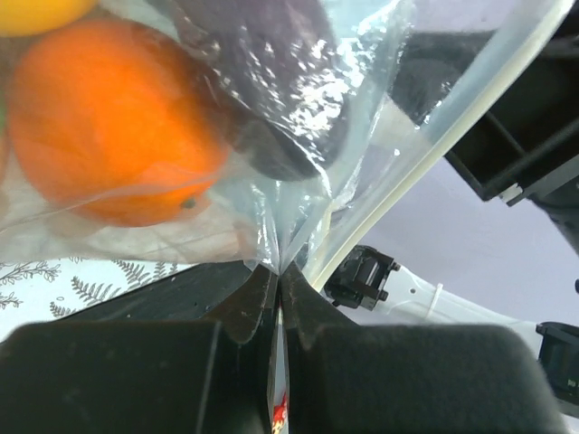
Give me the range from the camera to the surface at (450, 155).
approx. 16.3 cm

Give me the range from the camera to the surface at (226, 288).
approx. 42.2 cm

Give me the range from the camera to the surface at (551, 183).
approx. 15.8 cm

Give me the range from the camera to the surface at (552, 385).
approx. 39.7 cm

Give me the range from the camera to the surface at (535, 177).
approx. 15.8 cm

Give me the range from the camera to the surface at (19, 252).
approx. 19.5 cm

